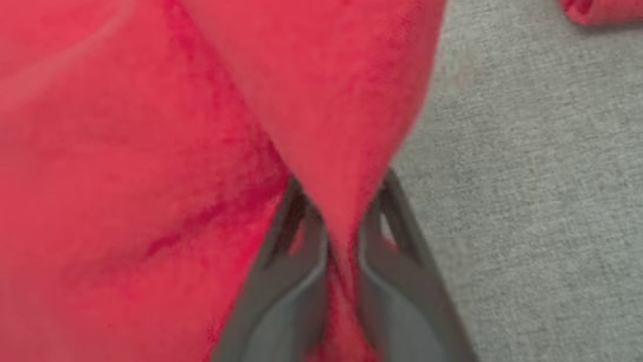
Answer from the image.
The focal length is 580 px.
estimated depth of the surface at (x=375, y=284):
3.0 inches
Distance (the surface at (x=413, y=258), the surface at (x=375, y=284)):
0.3 inches
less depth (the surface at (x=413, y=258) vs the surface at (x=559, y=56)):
the surface at (x=413, y=258)
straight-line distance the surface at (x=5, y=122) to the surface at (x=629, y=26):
7.1 inches
